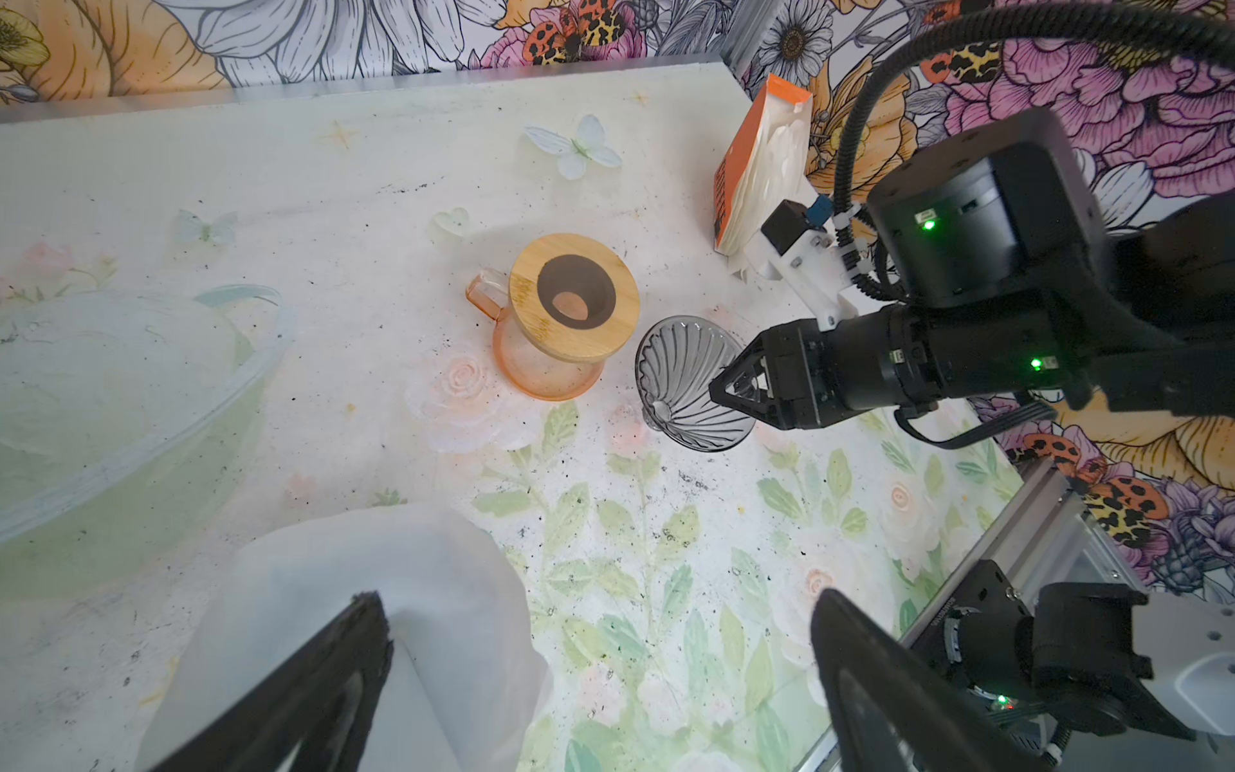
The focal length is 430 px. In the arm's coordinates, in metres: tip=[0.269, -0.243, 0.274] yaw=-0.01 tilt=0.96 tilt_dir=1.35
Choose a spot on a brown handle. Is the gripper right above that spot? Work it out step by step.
Brown handle: at (486, 291)
Where the gripper would land: (496, 609)
Offset right in the picture ≈ -0.036 m
Offset up in the picture ≈ 0.253 m
Picture right, in the arm's axes = (cos(yaw), sin(yaw)) = (cos(-0.01), sin(-0.01)) = (1.000, -0.010)
Picture up, in the arm's axes = (-sin(yaw), cos(yaw)) = (0.010, 1.000)
Move = offset right × picture right + offset up × picture up = -0.036 × (1.000, -0.010) + 0.253 × (0.010, 1.000) = (-0.033, 0.253) m
Target = tip + move = (0.269, -0.243) + (-0.033, 0.253) = (0.236, 0.010) m
Distance to move = √((-0.033)² + 0.253²) = 0.255 m
Lined up (within 0.02 m)? 0.255 ≥ 0.02, so no
